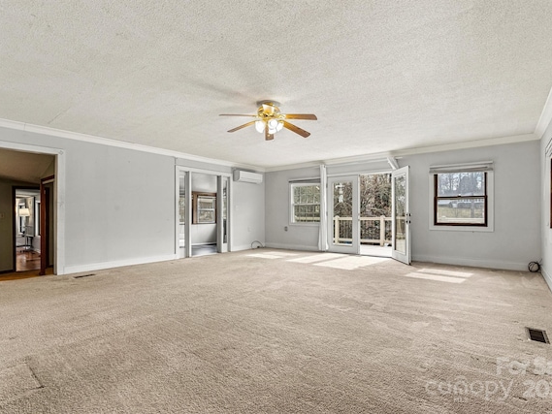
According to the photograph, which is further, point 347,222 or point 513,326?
point 347,222

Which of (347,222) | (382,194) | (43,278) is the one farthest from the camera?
(382,194)

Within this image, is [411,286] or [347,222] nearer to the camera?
[411,286]

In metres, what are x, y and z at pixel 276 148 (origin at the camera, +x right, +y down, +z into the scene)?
(0.01, -1.23, 6.45)

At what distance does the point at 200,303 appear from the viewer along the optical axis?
346 centimetres

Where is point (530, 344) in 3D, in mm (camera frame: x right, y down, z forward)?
(1957, 1059, 2288)

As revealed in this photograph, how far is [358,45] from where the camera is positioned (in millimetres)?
2453

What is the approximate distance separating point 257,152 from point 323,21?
15.6ft

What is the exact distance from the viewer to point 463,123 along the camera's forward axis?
181 inches

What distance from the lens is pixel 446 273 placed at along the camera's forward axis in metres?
5.00

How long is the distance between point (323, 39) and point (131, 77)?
77.6 inches

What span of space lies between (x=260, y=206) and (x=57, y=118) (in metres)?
5.47

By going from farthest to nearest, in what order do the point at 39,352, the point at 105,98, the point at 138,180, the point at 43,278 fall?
the point at 138,180 → the point at 43,278 → the point at 105,98 → the point at 39,352

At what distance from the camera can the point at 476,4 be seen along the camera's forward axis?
195 centimetres

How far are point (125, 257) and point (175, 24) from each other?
197 inches

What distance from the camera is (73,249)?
5389mm

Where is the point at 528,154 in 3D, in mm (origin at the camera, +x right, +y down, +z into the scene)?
(4423, -919, 5210)

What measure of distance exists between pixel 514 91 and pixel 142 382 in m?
4.48

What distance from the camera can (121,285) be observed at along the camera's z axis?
4.41 metres

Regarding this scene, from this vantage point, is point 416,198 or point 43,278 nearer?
point 43,278

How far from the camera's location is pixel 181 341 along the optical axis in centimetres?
244

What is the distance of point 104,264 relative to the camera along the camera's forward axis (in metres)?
5.77

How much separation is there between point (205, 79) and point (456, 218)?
5373 millimetres
